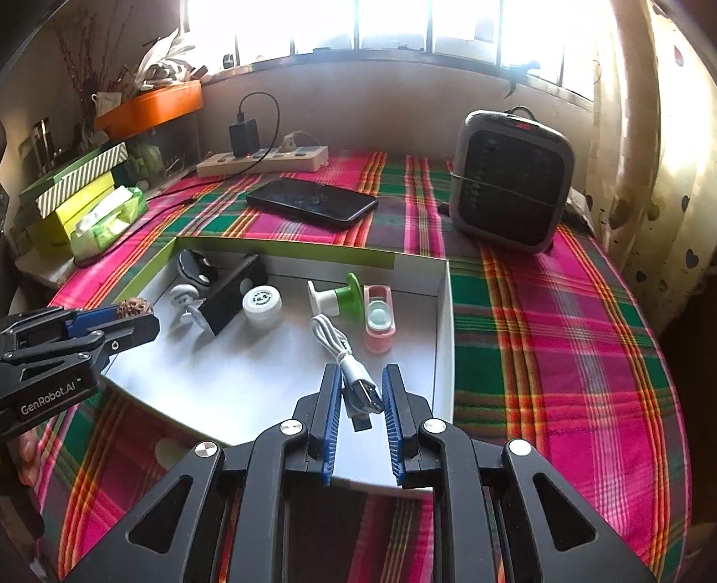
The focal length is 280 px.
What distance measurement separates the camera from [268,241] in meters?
0.205

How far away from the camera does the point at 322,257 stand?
204 millimetres

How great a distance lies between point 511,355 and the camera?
6.67 inches

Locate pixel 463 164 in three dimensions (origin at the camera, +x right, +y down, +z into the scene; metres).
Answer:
(0.098, -0.120, 0.231)

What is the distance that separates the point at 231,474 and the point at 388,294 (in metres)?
0.141

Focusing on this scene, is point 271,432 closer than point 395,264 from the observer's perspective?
Yes

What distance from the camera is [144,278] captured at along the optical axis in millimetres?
187

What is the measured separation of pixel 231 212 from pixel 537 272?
14.09 inches

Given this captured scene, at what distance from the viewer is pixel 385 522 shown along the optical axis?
10.0cm

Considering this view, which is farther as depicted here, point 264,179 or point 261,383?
point 264,179

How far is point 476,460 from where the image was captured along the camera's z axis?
5.9 centimetres

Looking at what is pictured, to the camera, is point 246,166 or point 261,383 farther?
point 246,166

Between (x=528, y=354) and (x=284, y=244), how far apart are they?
7.73 inches

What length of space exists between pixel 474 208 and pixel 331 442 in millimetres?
246

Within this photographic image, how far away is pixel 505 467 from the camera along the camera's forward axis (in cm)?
5.7

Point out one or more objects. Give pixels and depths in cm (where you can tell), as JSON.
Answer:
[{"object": "grey heater", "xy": [510, 183], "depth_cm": 21.5}, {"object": "coiled white USB cable", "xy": [347, 360]}, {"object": "pink case", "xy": [379, 320], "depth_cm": 16.4}]

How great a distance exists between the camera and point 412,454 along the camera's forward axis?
0.222 feet

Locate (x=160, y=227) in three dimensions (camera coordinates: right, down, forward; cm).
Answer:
(-27.3, -9.1, 31.0)
